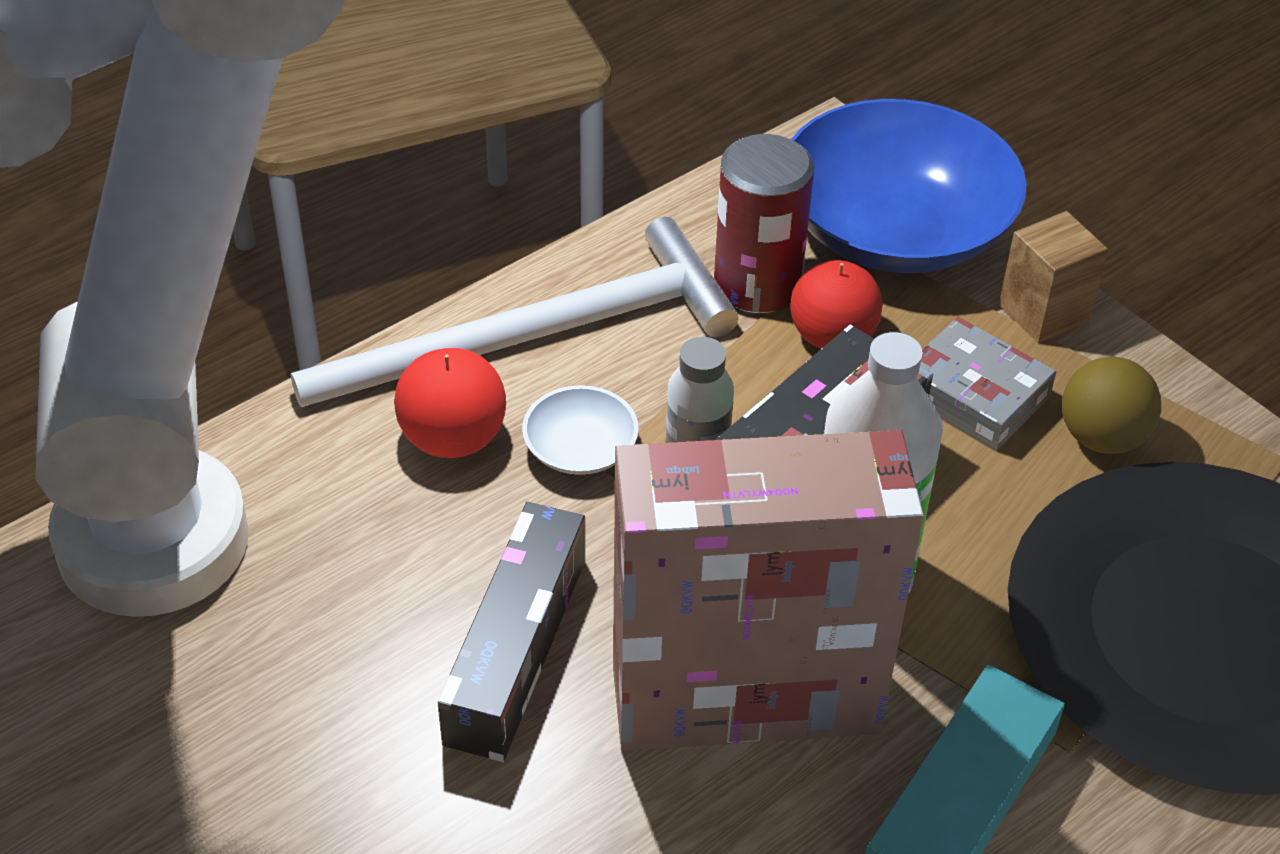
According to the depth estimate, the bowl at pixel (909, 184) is 1.52 meters from the camera.
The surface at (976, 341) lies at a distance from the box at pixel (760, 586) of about 0.39 meters.
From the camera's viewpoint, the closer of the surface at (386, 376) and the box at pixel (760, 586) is the box at pixel (760, 586).
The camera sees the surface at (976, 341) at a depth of 1.37 meters.
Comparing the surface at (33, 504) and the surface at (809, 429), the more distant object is the surface at (33, 504).
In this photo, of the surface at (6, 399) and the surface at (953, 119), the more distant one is the surface at (6, 399).
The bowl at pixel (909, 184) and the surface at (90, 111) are 1.78 meters apart.
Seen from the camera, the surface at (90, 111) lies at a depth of 2.93 meters.
